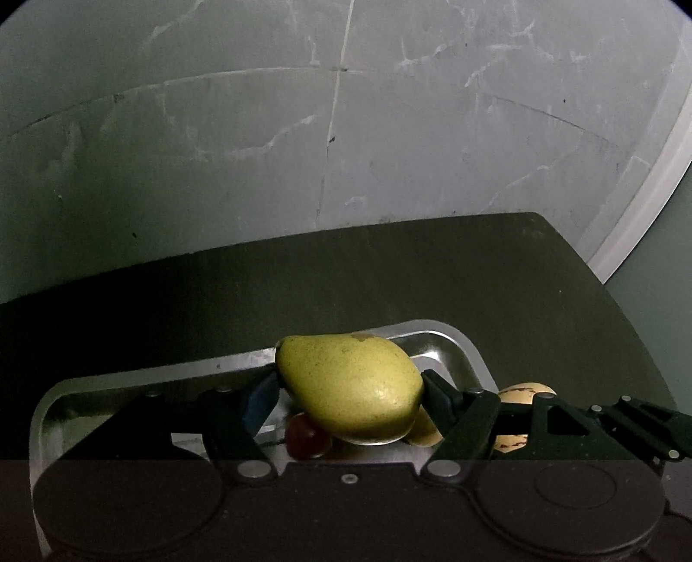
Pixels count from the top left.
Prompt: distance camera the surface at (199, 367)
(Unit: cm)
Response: 18.2 cm

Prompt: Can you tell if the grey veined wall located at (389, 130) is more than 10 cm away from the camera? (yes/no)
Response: yes

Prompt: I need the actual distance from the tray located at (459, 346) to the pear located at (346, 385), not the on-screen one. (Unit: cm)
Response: 11.9 cm

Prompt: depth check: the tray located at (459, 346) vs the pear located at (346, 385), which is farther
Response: the tray

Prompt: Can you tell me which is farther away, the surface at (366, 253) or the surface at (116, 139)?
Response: the surface at (366, 253)

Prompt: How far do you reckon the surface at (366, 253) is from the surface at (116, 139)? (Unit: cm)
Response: 21.9 cm

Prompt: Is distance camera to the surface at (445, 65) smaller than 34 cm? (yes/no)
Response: yes

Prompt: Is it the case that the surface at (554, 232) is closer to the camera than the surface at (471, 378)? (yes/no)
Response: no

